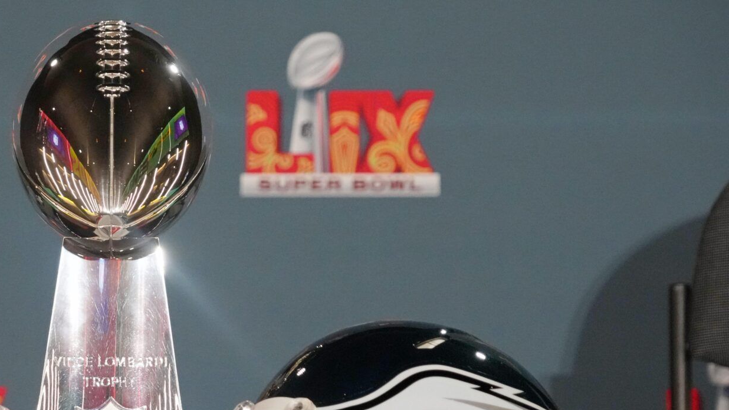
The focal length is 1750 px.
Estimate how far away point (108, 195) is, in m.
1.526
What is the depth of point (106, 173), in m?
1.522
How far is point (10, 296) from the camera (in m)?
2.069
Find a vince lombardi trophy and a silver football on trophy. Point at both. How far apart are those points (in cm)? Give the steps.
Vince lombardi trophy: at (113, 310), depth ~ 158.2 cm
Silver football on trophy: at (111, 138), depth ~ 151.6 cm
Gap across the image ~ 14.6 cm
Depth gap = 158.2 - 151.6 = 6.6 cm
Distance = sqrt(gap across the image**2 + depth gap**2) = sqrt(14.6**2 + 6.6**2) = 16.0 cm
